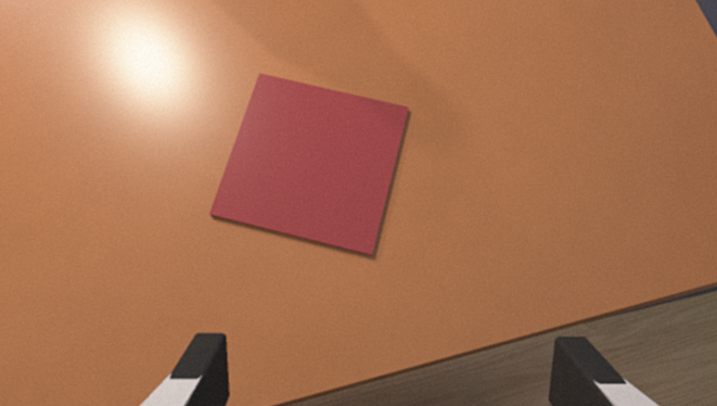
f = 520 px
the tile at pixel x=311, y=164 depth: 270 millimetres
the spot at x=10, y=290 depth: 247 millimetres
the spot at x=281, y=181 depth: 267 millimetres
